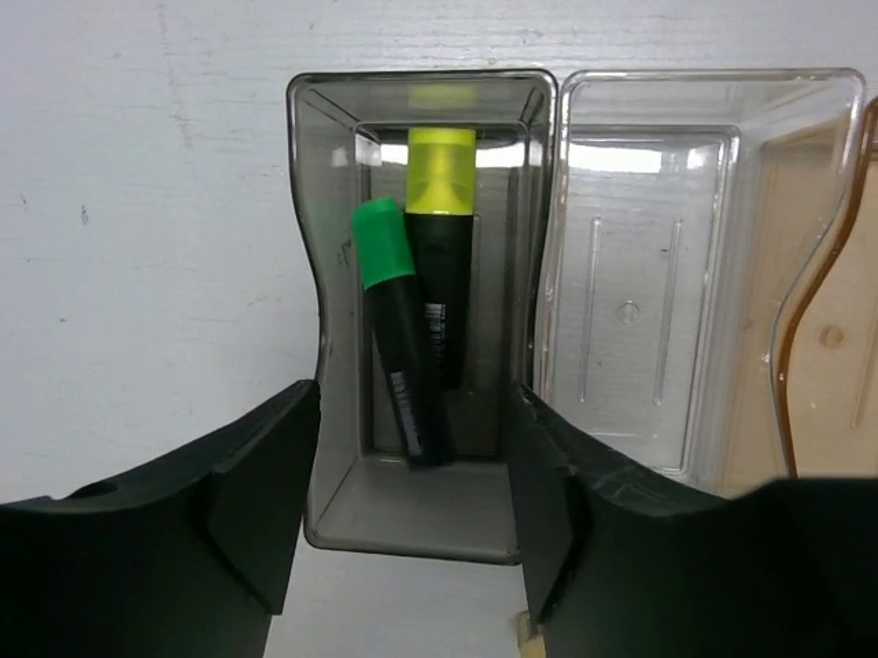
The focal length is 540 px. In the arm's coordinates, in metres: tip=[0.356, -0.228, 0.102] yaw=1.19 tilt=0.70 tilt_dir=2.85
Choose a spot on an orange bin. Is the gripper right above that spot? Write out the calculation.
Orange bin: pixel (823, 357)
Spot straight below the gripper: (427, 351)
Offset right in the image ~ 0.162 m
Offset up in the image ~ -0.006 m
Image right, in the arm's axes = (cos(yaw), sin(yaw)) = (cos(1.19), sin(1.19)) = (0.372, 0.928)
Image up, in the arm's axes = (-sin(yaw), cos(yaw)) = (-0.928, 0.372)
Move = offset right * image right + offset up * image up = 0.162 * (0.372, 0.928) + (-0.006) * (-0.928, 0.372) = (0.066, 0.148) m
New position = tip + move = (0.356, -0.228) + (0.066, 0.148) = (0.422, -0.080) m
Length of the move = sqrt(0.066**2 + 0.148**2) = 0.162 m
Lined up (within 0.02 m)? 0.162 >= 0.02, so no
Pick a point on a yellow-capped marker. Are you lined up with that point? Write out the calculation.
Yellow-capped marker: pixel (441, 178)
Spot straight below the gripper: (427, 351)
Offset right in the image ~ 0.004 m
Offset up in the image ~ 0.065 m
Image right, in the arm's axes = (cos(yaw), sin(yaw)) = (cos(1.19), sin(1.19)) = (0.372, 0.928)
Image up, in the arm's axes = (-sin(yaw), cos(yaw)) = (-0.928, 0.372)
Move = offset right * image right + offset up * image up = 0.004 * (0.372, 0.928) + 0.065 * (-0.928, 0.372) = (-0.059, 0.028) m
New position = tip + move = (0.356, -0.228) + (-0.059, 0.028) = (0.297, -0.200) m
Length of the move = sqrt((-0.059)**2 + 0.028**2) = 0.065 m
Lined up (within 0.02 m)? 0.065 >= 0.02, so no
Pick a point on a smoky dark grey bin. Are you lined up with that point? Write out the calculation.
Smoky dark grey bin: pixel (338, 329)
Spot straight below the gripper: (427, 351)
Offset right in the image ~ -0.036 m
Offset up in the image ~ 0.007 m
Image right, in the arm's axes = (cos(yaw), sin(yaw)) = (cos(1.19), sin(1.19)) = (0.372, 0.928)
Image up, in the arm's axes = (-sin(yaw), cos(yaw)) = (-0.928, 0.372)
Move = offset right * image right + offset up * image up = -0.036 * (0.372, 0.928) + 0.007 * (-0.928, 0.372) = (-0.020, -0.031) m
New position = tip + move = (0.356, -0.228) + (-0.020, -0.031) = (0.336, -0.259) m
Length of the move = sqrt((-0.020)**2 + (-0.031)**2) = 0.037 m
Lined up (within 0.02 m)? 0.037 >= 0.02, so no
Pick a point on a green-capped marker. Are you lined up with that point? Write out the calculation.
Green-capped marker: pixel (383, 247)
Spot straight below the gripper: (427, 351)
Offset right in the image ~ -0.017 m
Offset up in the image ~ 0.040 m
Image right, in the arm's axes = (cos(yaw), sin(yaw)) = (cos(1.19), sin(1.19)) = (0.372, 0.928)
Image up, in the arm's axes = (-sin(yaw), cos(yaw)) = (-0.928, 0.372)
Move = offset right * image right + offset up * image up = -0.017 * (0.372, 0.928) + 0.040 * (-0.928, 0.372) = (-0.043, -0.001) m
New position = tip + move = (0.356, -0.228) + (-0.043, -0.001) = (0.313, -0.229) m
Length of the move = sqrt((-0.043)**2 + (-0.001)**2) = 0.043 m
Lined up (within 0.02 m)? 0.043 >= 0.02, so no
